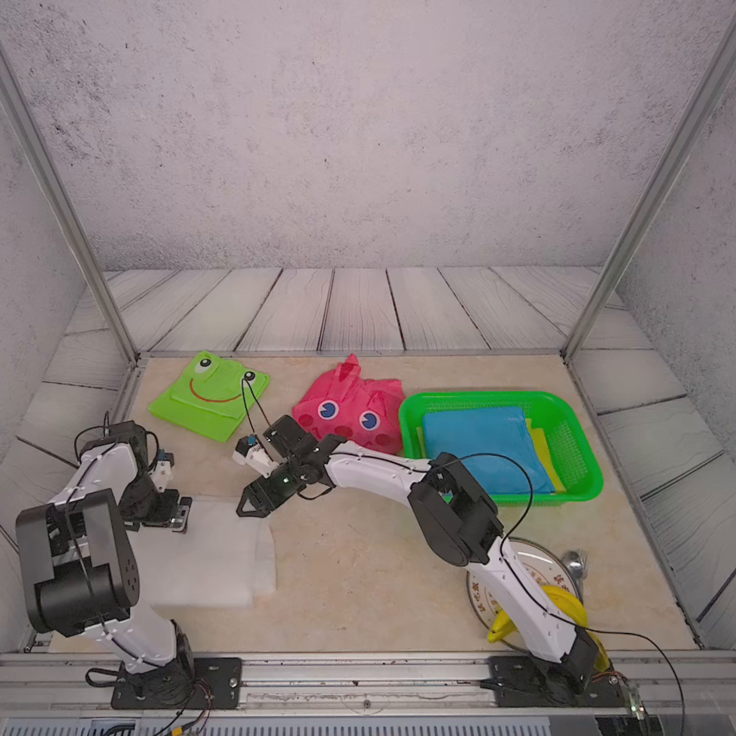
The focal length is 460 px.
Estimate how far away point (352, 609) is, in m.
0.826
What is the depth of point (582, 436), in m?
0.950
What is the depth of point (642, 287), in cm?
98.7
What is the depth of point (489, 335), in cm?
123.8
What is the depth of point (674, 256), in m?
0.900
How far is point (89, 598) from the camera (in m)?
0.459
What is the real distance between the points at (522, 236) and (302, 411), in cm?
62.8
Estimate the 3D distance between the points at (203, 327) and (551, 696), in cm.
104.3
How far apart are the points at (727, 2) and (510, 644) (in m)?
1.072
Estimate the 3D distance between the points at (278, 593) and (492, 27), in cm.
101.8
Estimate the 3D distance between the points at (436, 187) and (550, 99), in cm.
23.5
